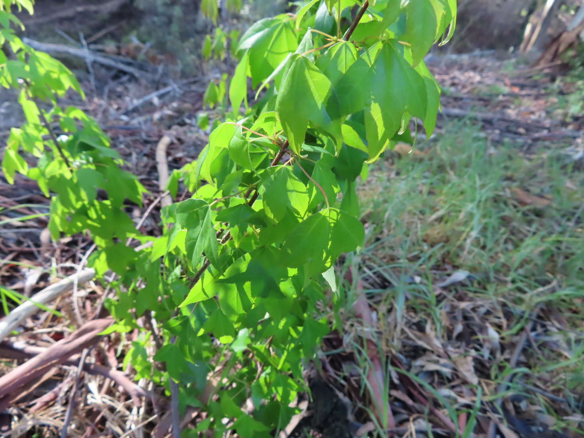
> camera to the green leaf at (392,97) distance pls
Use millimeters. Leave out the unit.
296
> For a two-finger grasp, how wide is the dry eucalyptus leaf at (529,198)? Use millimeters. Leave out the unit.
36
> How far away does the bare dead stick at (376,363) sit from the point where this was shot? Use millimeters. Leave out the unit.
691
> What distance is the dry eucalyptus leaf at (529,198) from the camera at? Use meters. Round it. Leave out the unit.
1.13
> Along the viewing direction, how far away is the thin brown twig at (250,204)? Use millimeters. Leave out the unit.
377
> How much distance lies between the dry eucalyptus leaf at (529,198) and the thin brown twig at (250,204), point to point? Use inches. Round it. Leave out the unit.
41
